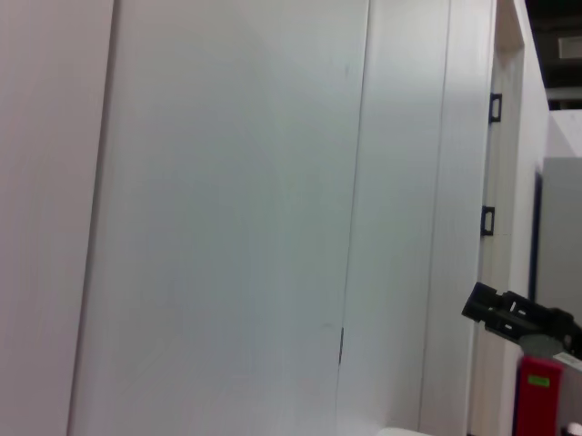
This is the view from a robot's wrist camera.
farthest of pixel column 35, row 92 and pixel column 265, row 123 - Pixel column 265, row 123
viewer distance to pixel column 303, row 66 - 54.9 centimeters
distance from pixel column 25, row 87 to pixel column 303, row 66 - 30.5 centimeters
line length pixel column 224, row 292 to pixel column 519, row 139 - 105.6 centimeters
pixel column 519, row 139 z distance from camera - 129.7 centimeters
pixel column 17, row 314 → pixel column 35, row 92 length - 12.2 centimeters
